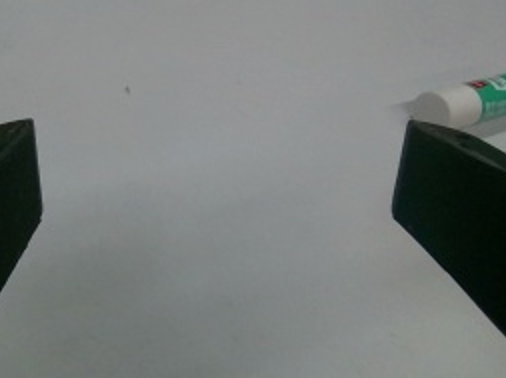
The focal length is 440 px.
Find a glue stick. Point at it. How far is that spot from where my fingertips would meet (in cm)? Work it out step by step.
Where the fingertips would meet: at (228, 146), depth ~ 11.2 cm
Glue stick: at (469, 103), depth ~ 24.3 cm
Ahead = object depth - fingertip depth = 24.3 - 11.2 = 13.1 cm
Right of the fingertips ~ 14.7 cm
Down from the fingertips ~ -2.2 cm
Total distance = sqrt(ahead**2 + right**2 + down**2) = sqrt(13.1**2 + 14.7**2 + (-2.2)**2) = 19.8 cm
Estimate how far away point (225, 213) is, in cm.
20.1
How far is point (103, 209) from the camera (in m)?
0.19
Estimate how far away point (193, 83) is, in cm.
24.8
